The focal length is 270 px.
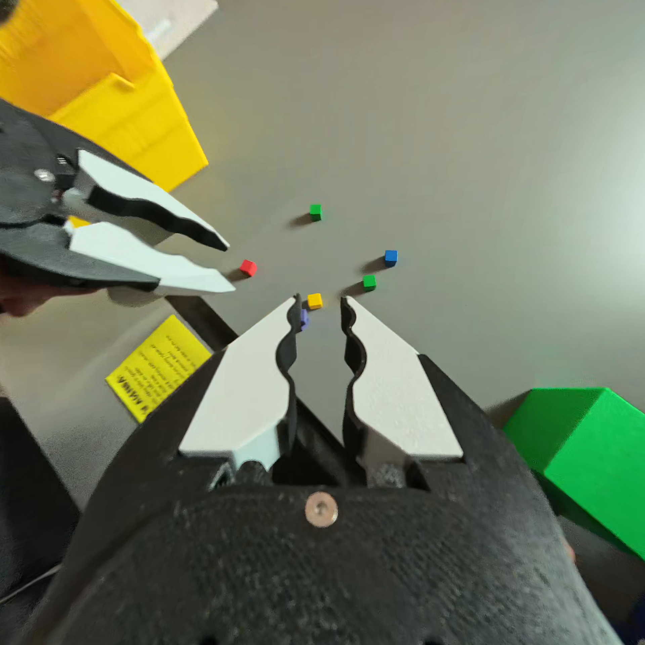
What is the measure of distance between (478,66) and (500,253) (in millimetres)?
217

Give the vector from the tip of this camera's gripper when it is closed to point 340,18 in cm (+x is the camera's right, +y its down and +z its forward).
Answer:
(2.1, -34.8, 17.0)

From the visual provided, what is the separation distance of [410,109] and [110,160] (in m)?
0.278

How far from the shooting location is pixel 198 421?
7.0 centimetres

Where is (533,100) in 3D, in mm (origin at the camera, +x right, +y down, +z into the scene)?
(211, -222, 271)

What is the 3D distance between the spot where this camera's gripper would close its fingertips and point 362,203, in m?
0.152

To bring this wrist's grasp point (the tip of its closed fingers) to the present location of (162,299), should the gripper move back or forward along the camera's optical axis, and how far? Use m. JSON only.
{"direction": "forward", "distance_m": 0.099}

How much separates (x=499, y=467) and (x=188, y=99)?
0.428 metres

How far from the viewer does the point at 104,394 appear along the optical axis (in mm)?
234

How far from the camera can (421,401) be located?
7.6cm

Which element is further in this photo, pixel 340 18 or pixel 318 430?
pixel 340 18

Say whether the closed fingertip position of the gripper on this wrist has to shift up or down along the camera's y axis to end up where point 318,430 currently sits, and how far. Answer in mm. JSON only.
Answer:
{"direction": "down", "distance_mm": 100}

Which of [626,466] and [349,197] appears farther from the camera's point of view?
[349,197]

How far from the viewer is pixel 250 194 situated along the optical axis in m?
0.273

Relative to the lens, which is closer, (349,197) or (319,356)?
(319,356)

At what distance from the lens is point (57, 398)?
0.237m

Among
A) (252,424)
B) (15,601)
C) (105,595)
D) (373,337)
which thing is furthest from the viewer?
(15,601)

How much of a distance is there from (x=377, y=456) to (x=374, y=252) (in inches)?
8.04

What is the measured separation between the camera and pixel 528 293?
0.226m

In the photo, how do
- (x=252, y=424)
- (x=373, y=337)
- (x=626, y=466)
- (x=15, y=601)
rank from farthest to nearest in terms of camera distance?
(x=15, y=601) → (x=626, y=466) → (x=373, y=337) → (x=252, y=424)

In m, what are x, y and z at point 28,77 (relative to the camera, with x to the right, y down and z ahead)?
(-0.309, -0.257, 0.284)

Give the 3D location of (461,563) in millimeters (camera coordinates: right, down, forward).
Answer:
(22, 39, 43)

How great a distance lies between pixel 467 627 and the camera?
3.8 centimetres

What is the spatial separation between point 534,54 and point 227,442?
1.485ft

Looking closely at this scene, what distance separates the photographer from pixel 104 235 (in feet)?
0.467

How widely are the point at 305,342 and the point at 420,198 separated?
174mm

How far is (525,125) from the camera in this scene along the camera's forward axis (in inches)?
10.42
